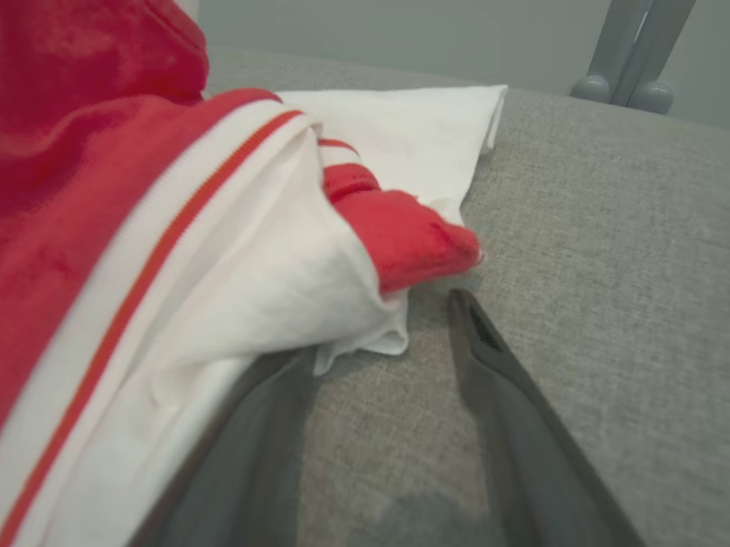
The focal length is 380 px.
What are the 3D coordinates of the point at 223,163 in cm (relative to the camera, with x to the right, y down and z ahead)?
(-3.3, -2.6, 8.7)

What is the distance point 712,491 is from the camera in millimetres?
72

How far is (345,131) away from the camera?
137mm

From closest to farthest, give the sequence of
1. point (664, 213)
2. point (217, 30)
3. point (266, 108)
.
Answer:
point (266, 108)
point (664, 213)
point (217, 30)

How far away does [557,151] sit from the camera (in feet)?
0.48

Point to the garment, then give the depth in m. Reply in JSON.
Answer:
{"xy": [74, 267], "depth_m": 0.080}

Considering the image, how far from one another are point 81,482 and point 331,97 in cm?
13.7

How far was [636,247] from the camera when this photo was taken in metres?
0.11

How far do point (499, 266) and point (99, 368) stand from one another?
10.2cm

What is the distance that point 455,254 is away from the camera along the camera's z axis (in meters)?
0.08

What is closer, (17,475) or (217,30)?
(17,475)

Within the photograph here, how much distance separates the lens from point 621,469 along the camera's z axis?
7.6 cm

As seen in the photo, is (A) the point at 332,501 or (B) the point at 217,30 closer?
(A) the point at 332,501

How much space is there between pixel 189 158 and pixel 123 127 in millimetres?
27

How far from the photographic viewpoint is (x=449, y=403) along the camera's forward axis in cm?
8.8

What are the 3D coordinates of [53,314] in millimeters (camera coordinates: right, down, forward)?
(-66, 9, 78)

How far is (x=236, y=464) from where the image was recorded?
6.2 centimetres

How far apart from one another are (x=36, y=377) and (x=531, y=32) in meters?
0.50
